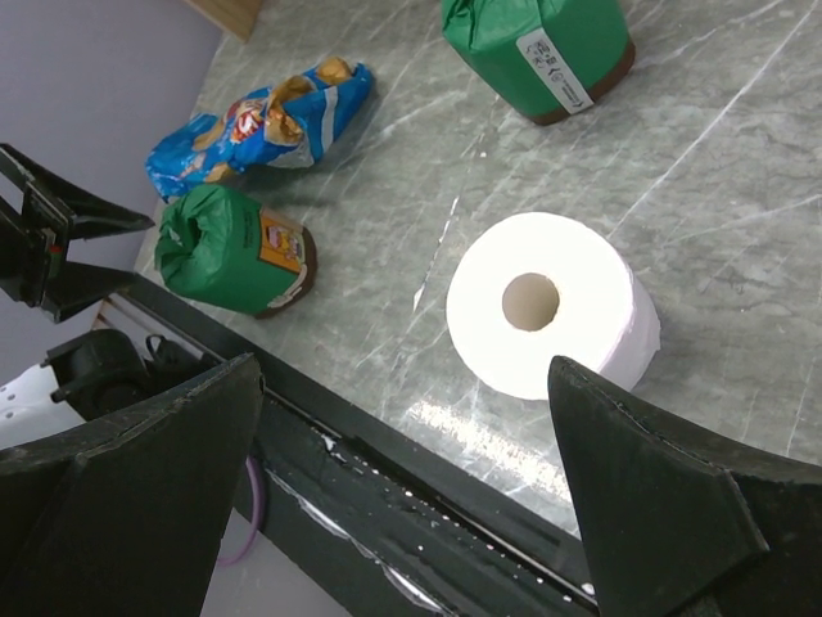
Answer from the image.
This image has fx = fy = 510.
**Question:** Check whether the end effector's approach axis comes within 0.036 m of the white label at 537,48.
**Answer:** No

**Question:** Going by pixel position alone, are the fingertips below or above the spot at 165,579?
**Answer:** Above

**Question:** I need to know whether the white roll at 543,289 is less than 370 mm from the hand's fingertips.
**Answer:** Yes

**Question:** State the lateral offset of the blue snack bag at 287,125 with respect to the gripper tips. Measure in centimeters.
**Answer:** Left by 11.7 cm

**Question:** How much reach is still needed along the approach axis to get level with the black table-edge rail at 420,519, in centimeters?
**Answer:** 4.9 cm

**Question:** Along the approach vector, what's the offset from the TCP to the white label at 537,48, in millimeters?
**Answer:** 261 mm

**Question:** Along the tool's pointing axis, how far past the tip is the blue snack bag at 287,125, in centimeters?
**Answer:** 32.7 cm

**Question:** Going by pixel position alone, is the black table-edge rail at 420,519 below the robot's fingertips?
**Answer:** Yes

